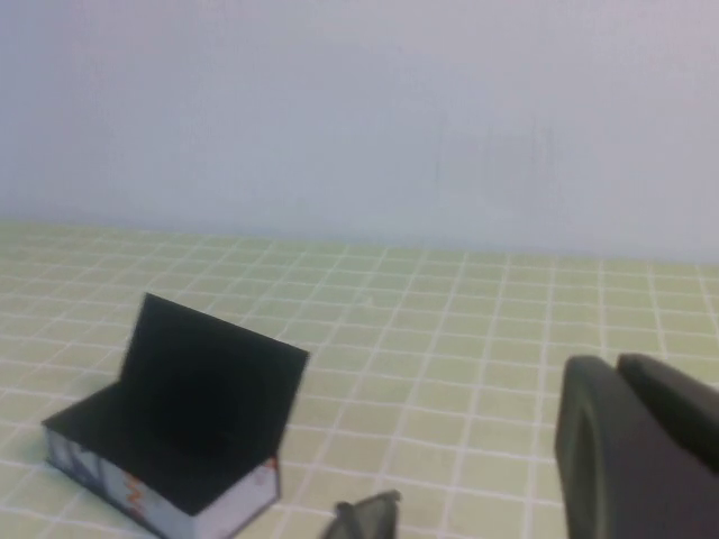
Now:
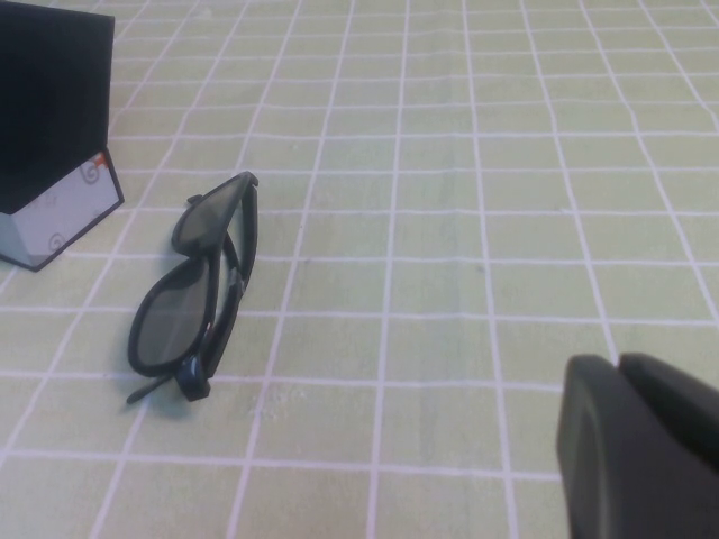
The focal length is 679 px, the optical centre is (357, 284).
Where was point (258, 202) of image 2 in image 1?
[399, 518]
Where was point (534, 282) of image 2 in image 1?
out of view
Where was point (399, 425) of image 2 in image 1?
out of view
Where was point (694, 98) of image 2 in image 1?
out of view
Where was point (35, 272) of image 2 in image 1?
out of view
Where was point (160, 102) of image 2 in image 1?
[321, 391]
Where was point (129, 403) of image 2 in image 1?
out of view
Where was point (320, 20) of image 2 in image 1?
[467, 318]
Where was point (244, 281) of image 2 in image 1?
out of view
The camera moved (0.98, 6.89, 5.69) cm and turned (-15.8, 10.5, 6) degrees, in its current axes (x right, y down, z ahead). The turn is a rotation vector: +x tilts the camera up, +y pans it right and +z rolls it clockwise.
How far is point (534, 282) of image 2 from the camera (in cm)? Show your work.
Same point in image 1: out of view, so can't triangulate
Estimated depth ≈ 32.2 cm
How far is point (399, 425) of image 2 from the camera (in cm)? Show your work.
Same point in image 1: out of view, so can't triangulate
Estimated depth ≈ 26.7 cm
